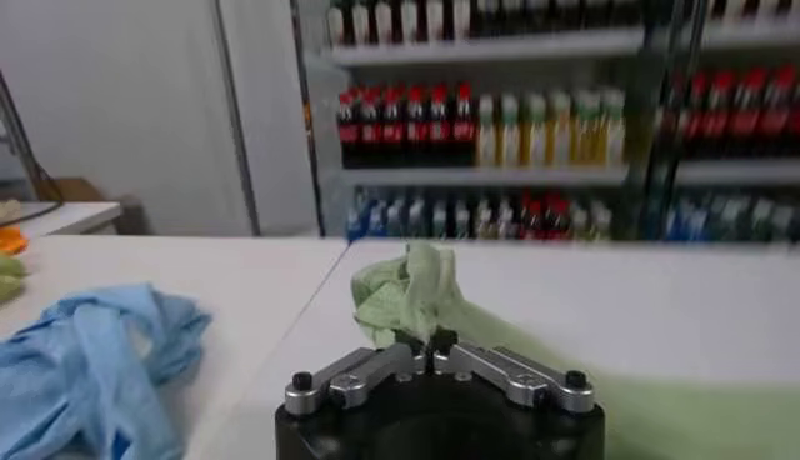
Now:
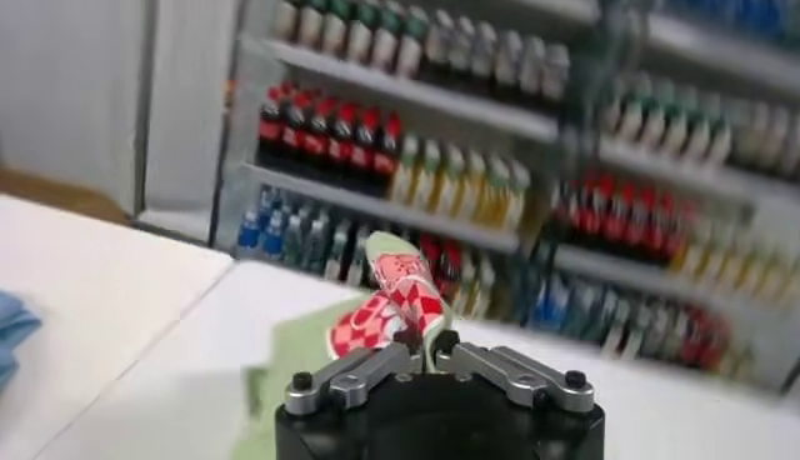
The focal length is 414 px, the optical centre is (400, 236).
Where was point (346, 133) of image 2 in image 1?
[419, 114]
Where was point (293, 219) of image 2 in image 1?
[390, 210]
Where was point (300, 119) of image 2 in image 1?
[374, 115]
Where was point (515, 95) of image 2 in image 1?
[585, 15]
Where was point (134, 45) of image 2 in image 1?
[221, 101]
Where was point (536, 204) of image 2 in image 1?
[640, 125]
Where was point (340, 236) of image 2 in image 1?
[439, 216]
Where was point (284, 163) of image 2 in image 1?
[369, 160]
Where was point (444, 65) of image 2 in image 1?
[497, 12]
